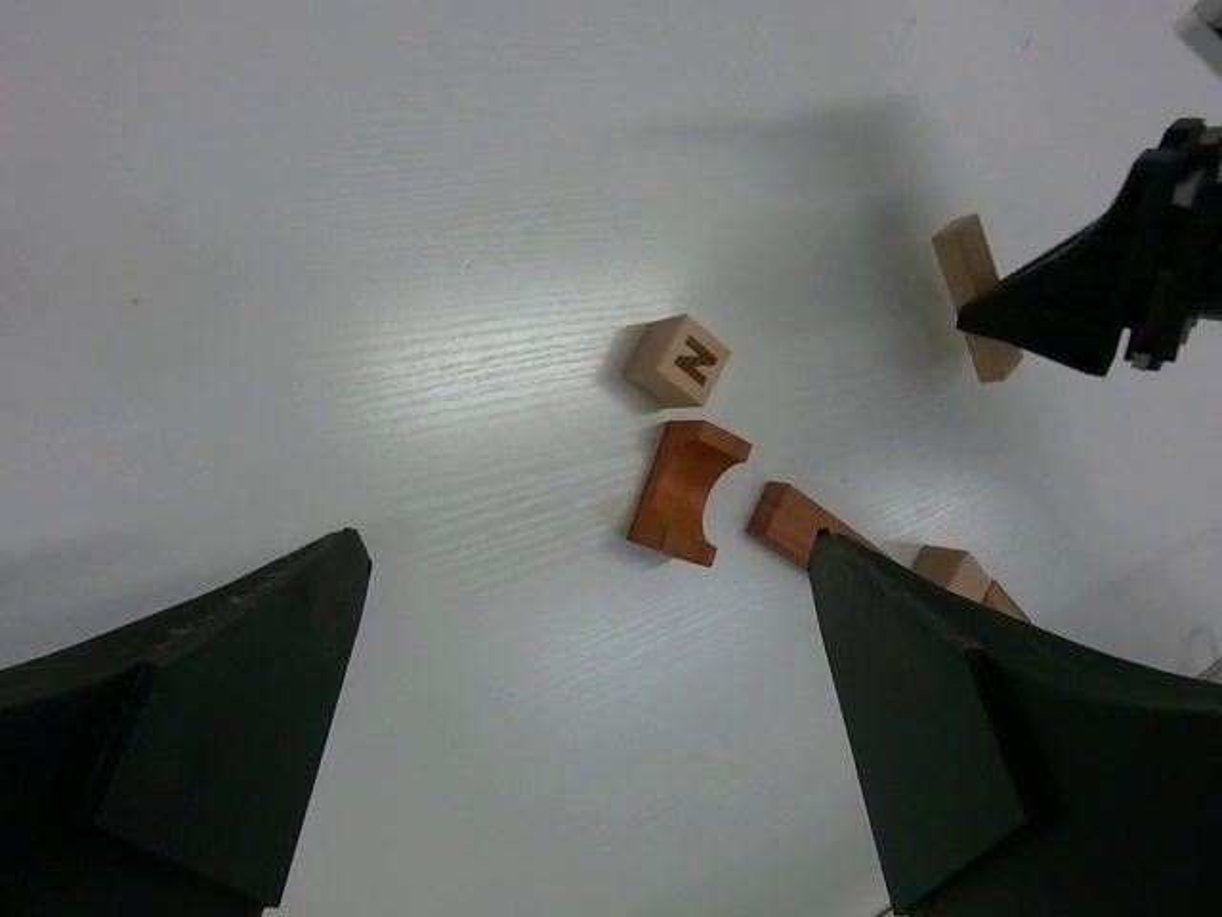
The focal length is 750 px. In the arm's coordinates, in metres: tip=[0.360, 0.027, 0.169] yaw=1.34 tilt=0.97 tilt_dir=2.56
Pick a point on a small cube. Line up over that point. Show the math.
Small cube: pixel (676, 363)
Spot straight below the gripper: (413, 514)
Offset right in the image: about 0.106 m
Offset up in the image: about 0.062 m
Image right, in the arm's axes = (cos(yaw), sin(yaw)) = (cos(1.34), sin(1.34)) = (0.229, 0.973)
Image up, in the arm's axes = (-sin(yaw), cos(yaw)) = (-0.973, 0.229)
Move = offset right * image right + offset up * image up = 0.106 * (0.229, 0.973) + 0.062 * (-0.973, 0.229) = (-0.036, 0.117) m
New position = tip + move = (0.360, 0.027) + (-0.036, 0.117) = (0.324, 0.144) m
Distance to move = sqrt((-0.036)^2 + 0.117^2) = 0.122 m
Lined up to begin with (within 0.02 m)? 0.122 >= 0.02, so no
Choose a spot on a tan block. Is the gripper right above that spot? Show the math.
Tan block: pixel (961, 247)
Spot straight below the gripper: (413, 514)
Offset right in the image: about 0.289 m
Offset up in the image: about 0.137 m
Image right, in the arm's axes = (cos(yaw), sin(yaw)) = (cos(1.34), sin(1.34)) = (0.229, 0.973)
Image up, in the arm's axes = (-sin(yaw), cos(yaw)) = (-0.973, 0.229)
Move = offset right * image right + offset up * image up = 0.289 * (0.229, 0.973) + 0.137 * (-0.973, 0.229) = (-0.067, 0.313) m
New position = tip + move = (0.360, 0.027) + (-0.067, 0.313) = (0.293, 0.340) m
Distance to move = sqrt((-0.067)^2 + 0.313^2) = 0.320 m
Lined up (within 0.02 m)? 0.320 >= 0.02, so no
